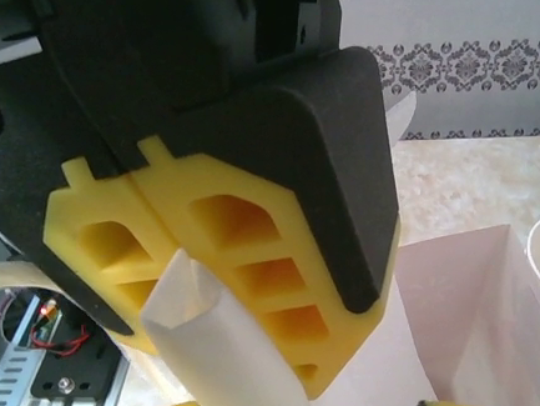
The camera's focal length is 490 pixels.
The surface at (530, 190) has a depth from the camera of 54.8 cm.
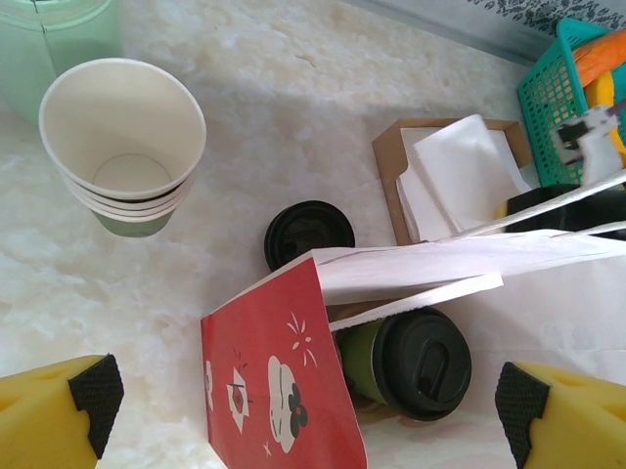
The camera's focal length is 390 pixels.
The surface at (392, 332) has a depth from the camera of 29.7 cm.
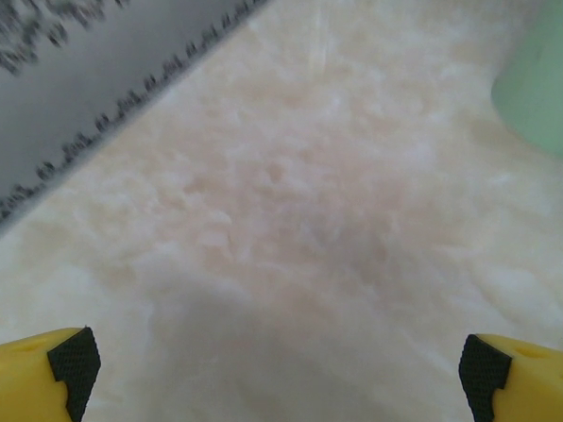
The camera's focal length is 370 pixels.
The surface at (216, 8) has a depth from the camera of 36.7 cm.
